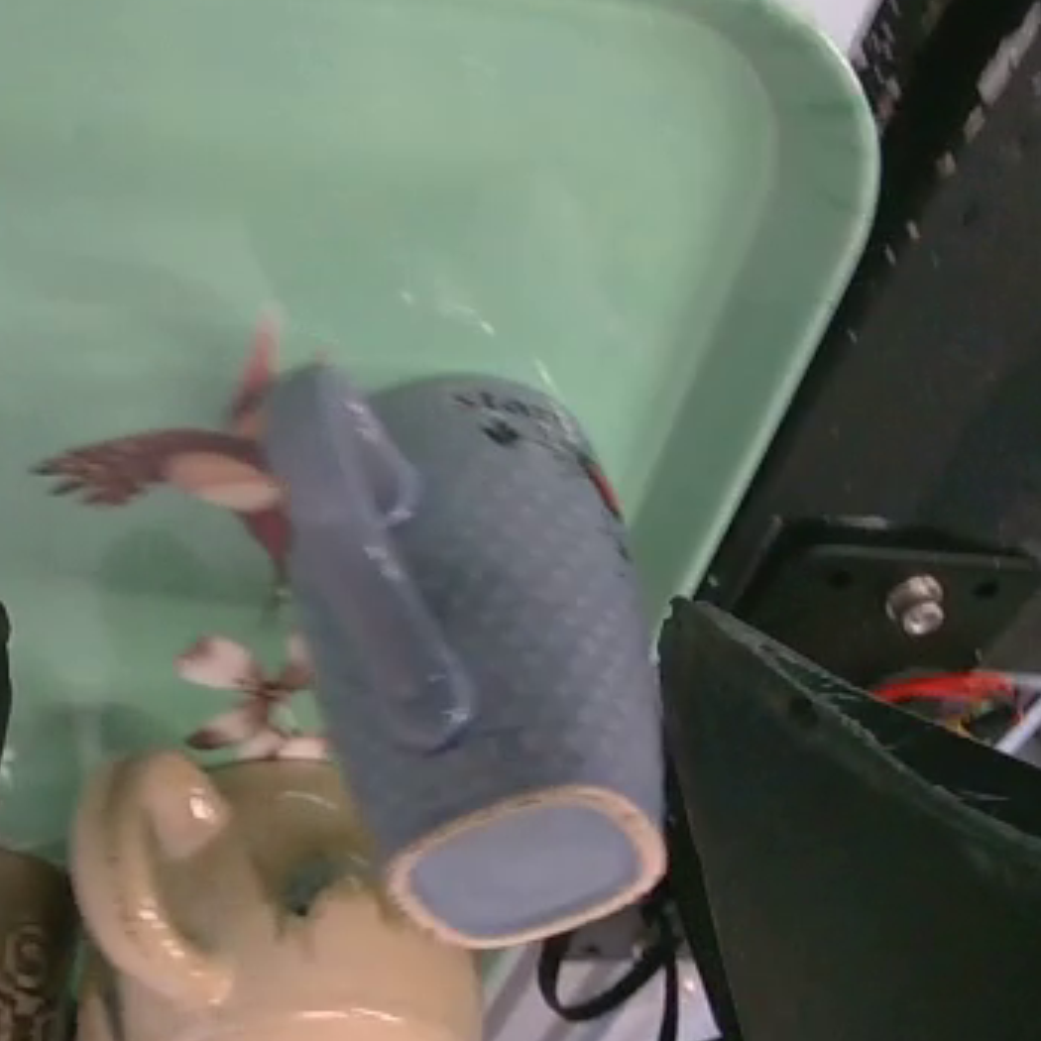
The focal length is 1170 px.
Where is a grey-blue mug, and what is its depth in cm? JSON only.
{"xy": [474, 658], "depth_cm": 18.1}
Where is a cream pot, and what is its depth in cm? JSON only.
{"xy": [284, 1027], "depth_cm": 25.2}
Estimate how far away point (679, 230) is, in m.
0.211
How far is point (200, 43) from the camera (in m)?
0.181
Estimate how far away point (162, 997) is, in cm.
25.6
